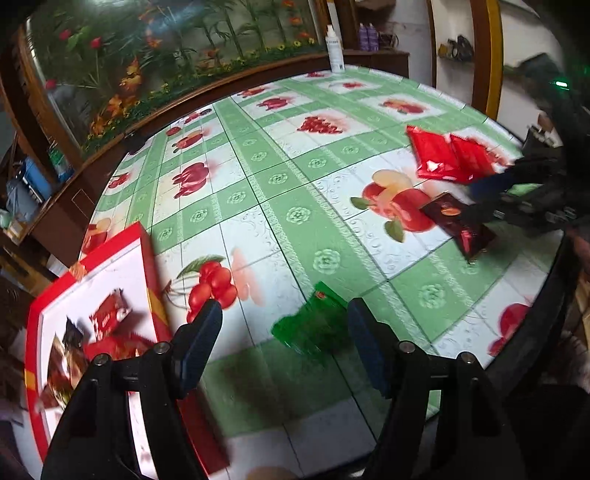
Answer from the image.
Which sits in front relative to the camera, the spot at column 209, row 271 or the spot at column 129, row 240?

The spot at column 209, row 271.

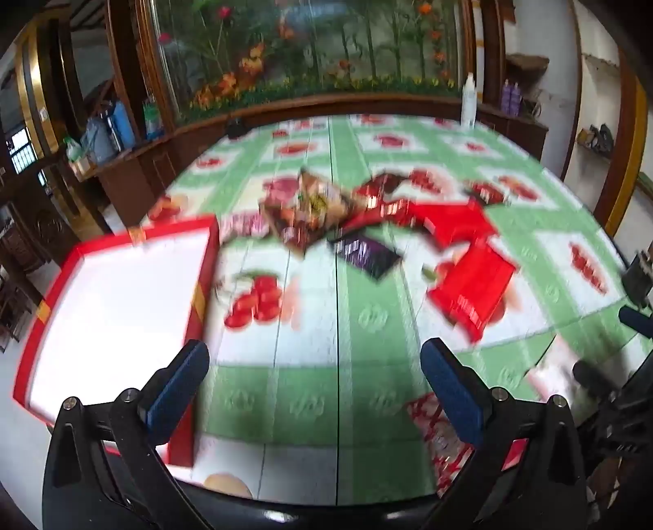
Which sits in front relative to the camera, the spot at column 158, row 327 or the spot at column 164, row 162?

The spot at column 158, row 327.

